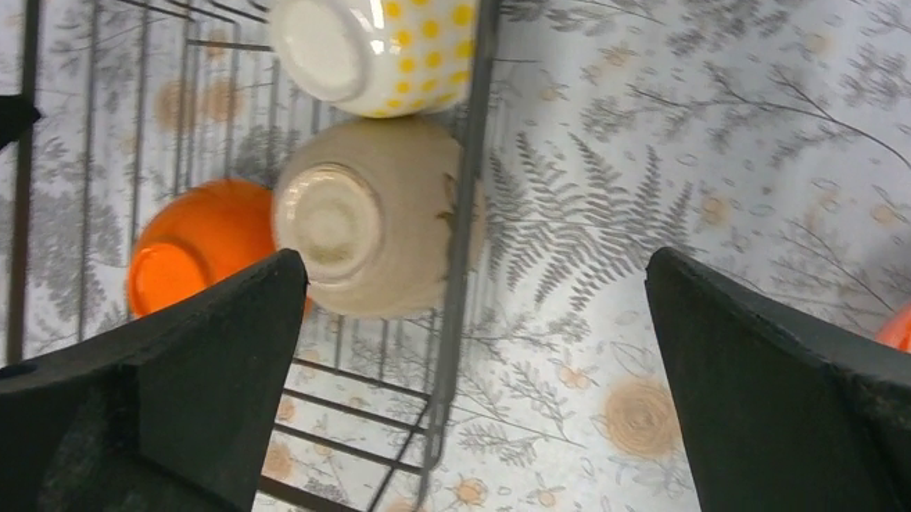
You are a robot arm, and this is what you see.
distance left right from fingers to the bright orange bowl at [205, 240]?
=> Left 14.8 centimeters
Compute the distance along the gripper's forward axis from the finger tips to the bright orange bowl at [205, 240].
=> 10.4 centimeters
